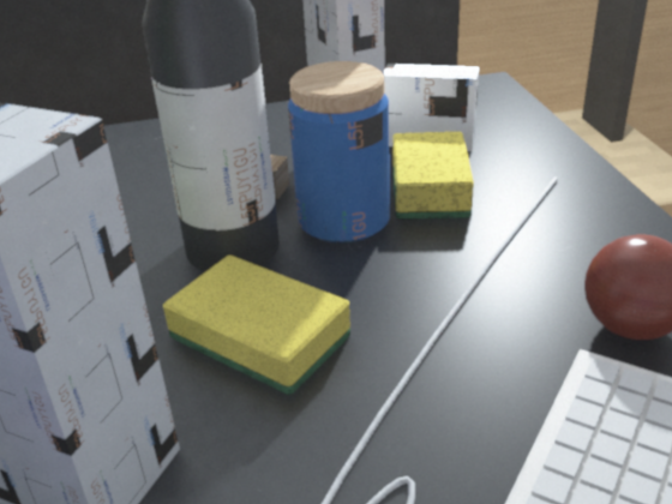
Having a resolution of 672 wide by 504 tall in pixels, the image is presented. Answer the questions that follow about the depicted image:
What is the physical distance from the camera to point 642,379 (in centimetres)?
44.4

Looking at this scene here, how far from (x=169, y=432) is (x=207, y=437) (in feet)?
0.09

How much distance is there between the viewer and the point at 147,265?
594 millimetres

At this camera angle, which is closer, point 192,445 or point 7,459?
point 7,459

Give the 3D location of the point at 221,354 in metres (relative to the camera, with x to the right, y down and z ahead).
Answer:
(-0.075, 0.067, 0.491)

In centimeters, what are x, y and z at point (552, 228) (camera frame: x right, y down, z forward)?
(17.3, -1.9, 61.1)

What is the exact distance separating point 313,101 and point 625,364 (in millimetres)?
270

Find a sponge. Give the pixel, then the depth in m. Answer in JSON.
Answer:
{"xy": [259, 322], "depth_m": 0.483}

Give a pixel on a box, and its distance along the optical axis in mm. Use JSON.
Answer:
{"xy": [28, 305], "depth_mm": 301}

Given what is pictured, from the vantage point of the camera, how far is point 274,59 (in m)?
1.02

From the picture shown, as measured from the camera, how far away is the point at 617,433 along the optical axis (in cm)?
41.1

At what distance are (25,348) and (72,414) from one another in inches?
1.80

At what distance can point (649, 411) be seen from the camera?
16.69 inches

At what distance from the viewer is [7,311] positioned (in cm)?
30.1

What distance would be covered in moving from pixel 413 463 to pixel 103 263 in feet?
0.67

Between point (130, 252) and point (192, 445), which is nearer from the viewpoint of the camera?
point (130, 252)

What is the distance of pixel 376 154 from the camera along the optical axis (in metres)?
0.57

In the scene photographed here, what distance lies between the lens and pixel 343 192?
57.5 centimetres
